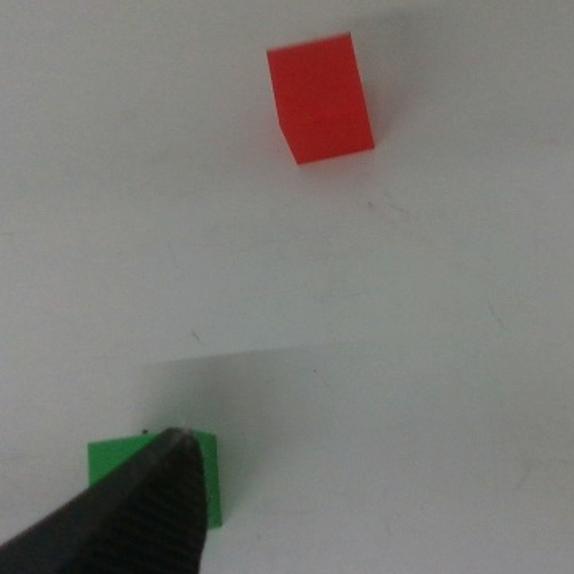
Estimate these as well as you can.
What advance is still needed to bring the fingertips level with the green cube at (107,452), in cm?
21.4 cm ahead.
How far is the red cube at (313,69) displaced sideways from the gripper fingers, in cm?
4.7 cm to the left or so.
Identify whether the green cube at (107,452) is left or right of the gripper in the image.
That's left.
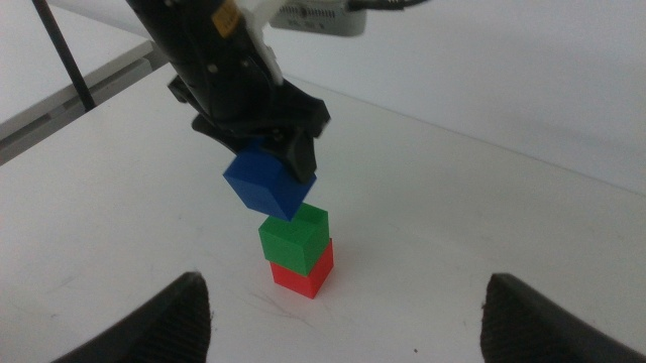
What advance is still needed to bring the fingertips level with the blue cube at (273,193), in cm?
23.9 cm ahead.
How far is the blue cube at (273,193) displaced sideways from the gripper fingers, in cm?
4.8 cm to the left or so.
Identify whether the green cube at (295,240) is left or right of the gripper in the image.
That's left.
